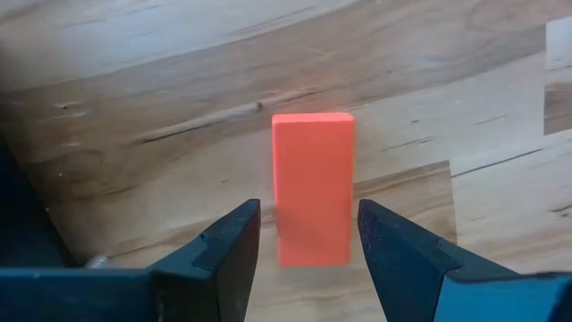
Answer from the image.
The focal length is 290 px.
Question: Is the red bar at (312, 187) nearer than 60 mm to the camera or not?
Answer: nope

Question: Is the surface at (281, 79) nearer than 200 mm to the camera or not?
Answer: yep

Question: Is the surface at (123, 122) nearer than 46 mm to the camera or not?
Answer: nope

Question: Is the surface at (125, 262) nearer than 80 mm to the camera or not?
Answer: nope

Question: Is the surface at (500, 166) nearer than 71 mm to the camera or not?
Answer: nope

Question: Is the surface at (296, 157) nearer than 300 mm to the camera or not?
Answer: yep

